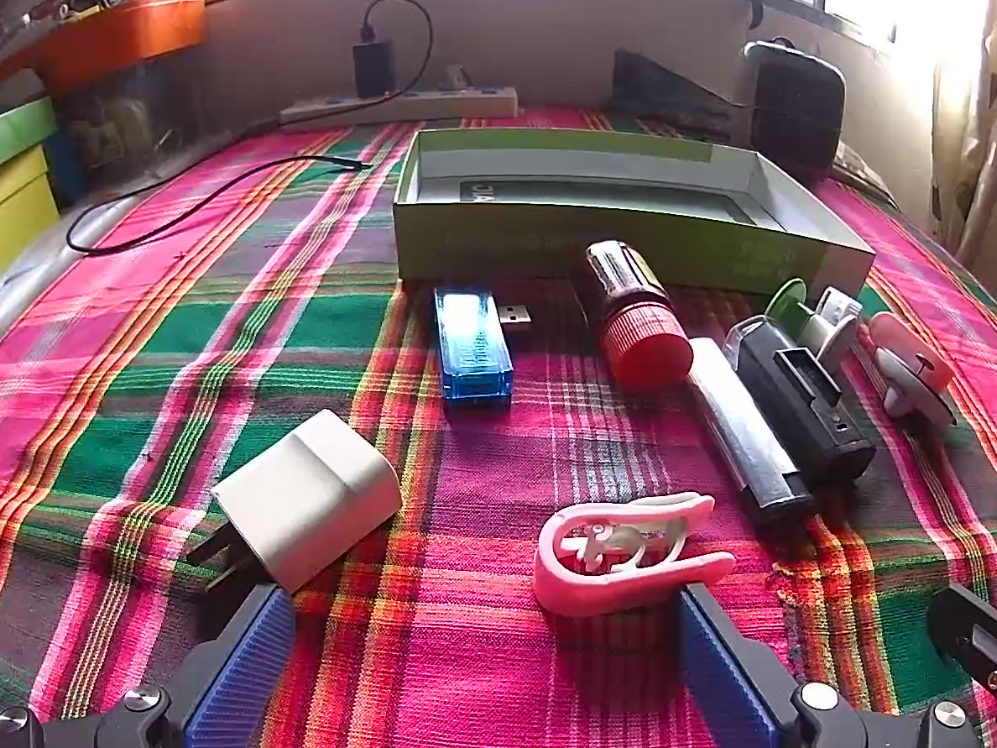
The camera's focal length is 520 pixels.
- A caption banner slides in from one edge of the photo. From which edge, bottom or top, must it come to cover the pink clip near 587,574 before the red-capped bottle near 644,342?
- Bottom
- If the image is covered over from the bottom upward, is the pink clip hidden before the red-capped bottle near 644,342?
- Yes
